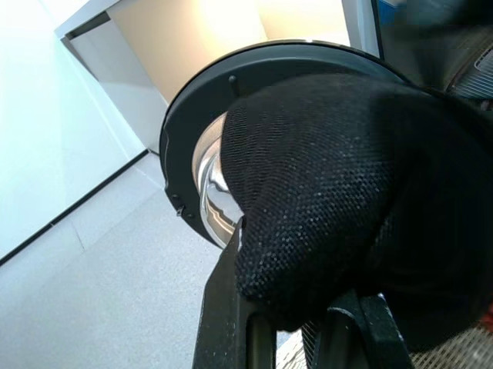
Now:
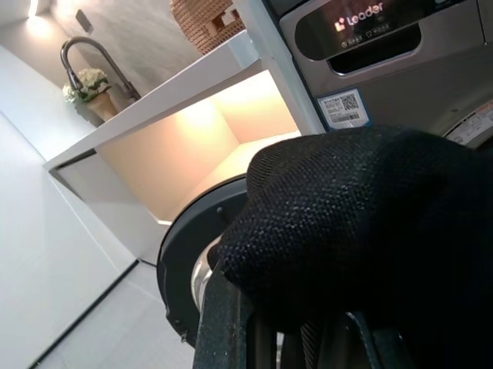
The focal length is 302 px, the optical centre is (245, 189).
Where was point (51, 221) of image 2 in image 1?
[63, 96]
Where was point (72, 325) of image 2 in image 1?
[83, 199]
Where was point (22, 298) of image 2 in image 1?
[37, 166]
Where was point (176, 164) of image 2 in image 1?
[195, 49]
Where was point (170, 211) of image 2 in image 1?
hidden
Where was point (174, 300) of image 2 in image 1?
[173, 174]
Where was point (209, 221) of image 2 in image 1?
[218, 92]
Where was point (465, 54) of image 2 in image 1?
out of view
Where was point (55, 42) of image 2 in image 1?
out of view
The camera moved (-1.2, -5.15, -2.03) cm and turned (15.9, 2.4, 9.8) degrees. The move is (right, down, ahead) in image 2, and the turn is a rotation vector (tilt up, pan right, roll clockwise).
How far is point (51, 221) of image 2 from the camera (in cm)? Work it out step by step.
Same point in image 1: (63, 96)
Lens distortion: small
Without the rotation = (63, 96) rotated by (-15.9, -2.4, -9.8) degrees = (45, 214)
Disparity in y = 214 - 221 = -7 px, too small to triangulate
Depth ≈ 151.0 cm
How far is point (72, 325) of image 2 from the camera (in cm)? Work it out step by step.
Same point in image 1: (83, 199)
Lens distortion: small
Without the rotation = (83, 199) rotated by (-15.9, -2.4, -9.8) degrees = (67, 319)
Disparity in y = 319 - 325 = -6 px, too small to triangulate
Depth ≈ 157.9 cm
